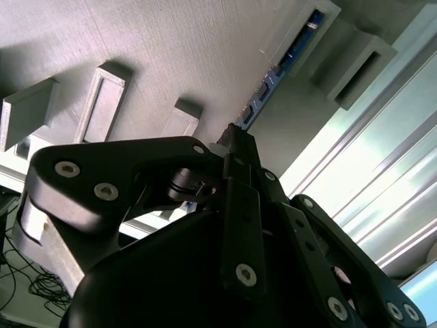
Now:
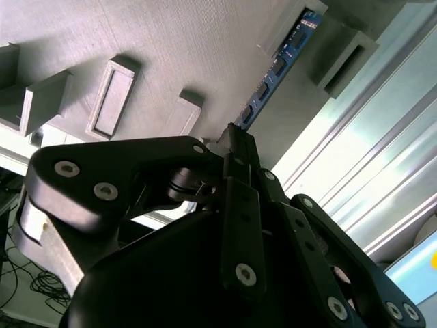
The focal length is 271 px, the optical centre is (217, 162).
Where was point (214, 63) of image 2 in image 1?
[213, 70]
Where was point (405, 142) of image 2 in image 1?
[418, 155]
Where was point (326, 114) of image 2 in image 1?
[335, 124]
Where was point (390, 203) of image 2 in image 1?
[402, 218]
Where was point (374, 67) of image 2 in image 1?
[388, 75]
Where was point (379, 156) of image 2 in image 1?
[391, 168]
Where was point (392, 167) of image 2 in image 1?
[404, 180]
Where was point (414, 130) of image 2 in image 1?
[430, 141]
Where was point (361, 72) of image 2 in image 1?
[373, 80]
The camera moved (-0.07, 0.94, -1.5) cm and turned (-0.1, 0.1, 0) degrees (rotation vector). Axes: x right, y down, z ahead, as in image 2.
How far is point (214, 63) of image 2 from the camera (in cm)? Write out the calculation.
Match in image 1: (213, 70)
Lens distortion: small
Without the rotation = (213, 70) rotated by (0.1, -0.1, 0) degrees = (213, 69)
Disparity in y = 69 − 63 = 6 px, too small to triangulate
Estimated depth ≈ 17.3 cm
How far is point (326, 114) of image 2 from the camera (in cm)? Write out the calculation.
Match in image 1: (335, 124)
Lens distortion: small
Without the rotation = (335, 124) rotated by (0.1, -0.1, 0) degrees = (334, 124)
Disparity in y = 124 − 114 = 10 px
Pixels from centre = 124 − 162 = -38 px
Depth = (focal length × move down − pixels from centre × move ahead) / disparity = (271 × 0.94 − (-38) × (-1.5)) / 10 = (254.74 − 57) / 10 = 197.74 / 10 = 19.8 cm
